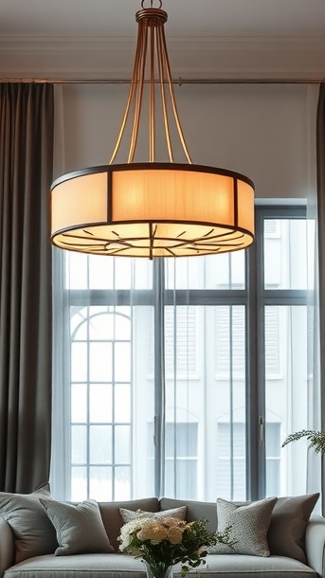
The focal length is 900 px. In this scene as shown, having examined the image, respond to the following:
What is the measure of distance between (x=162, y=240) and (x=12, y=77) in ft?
9.77

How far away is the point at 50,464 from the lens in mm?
5522

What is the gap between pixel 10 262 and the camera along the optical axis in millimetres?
5614

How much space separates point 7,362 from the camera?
18.1ft

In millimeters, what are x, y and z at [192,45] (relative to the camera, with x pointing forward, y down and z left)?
(5851, -1538, -191)

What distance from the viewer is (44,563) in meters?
4.59

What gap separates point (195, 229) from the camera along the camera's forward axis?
3273 mm

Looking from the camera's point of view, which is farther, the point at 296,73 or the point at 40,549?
the point at 296,73

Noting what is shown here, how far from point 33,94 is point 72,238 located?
8.98 feet

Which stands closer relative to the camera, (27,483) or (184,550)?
(184,550)

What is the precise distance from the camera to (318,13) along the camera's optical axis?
5.47 metres

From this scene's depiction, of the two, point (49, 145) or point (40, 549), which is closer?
point (40, 549)

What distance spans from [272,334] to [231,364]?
0.35 metres

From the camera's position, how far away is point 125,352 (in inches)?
226

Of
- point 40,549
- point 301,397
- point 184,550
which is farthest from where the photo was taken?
point 301,397

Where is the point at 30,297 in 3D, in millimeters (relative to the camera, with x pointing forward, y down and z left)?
(5597, 50, 816)

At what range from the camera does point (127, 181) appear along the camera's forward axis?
2900 millimetres

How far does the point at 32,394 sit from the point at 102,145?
1660mm

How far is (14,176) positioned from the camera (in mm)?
5677

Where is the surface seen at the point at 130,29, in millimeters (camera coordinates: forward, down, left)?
(5680, -1586, 199)

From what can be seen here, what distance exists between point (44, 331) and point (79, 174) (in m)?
2.67

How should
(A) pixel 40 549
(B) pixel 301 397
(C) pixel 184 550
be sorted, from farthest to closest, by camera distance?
(B) pixel 301 397 → (A) pixel 40 549 → (C) pixel 184 550

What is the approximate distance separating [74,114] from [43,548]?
2.73m
